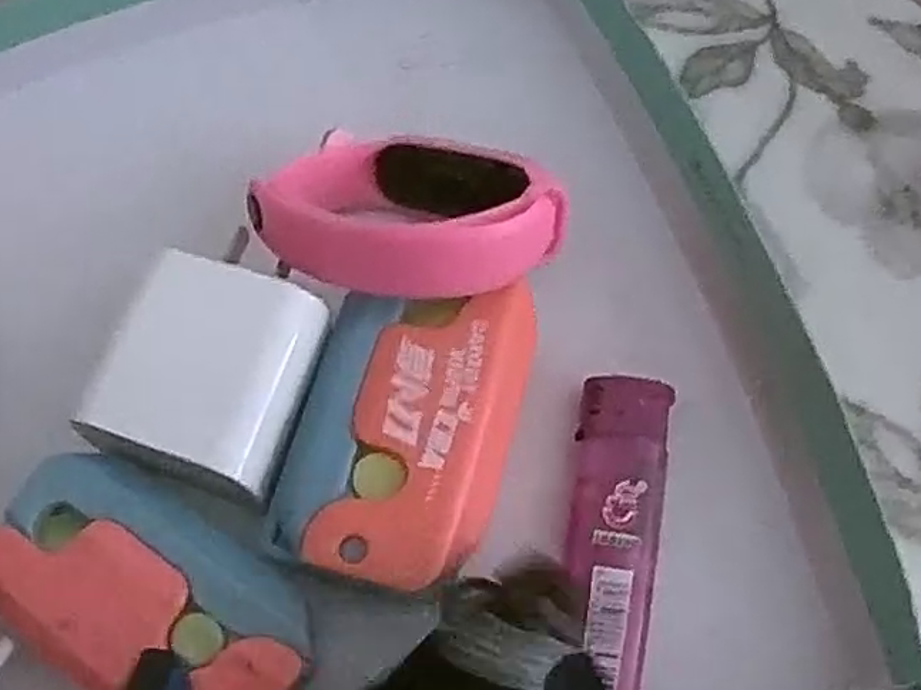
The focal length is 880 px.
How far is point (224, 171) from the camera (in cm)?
21.4
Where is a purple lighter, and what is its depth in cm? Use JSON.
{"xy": [623, 409], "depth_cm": 17.6}
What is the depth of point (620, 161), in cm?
20.8
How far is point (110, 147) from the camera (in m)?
0.219
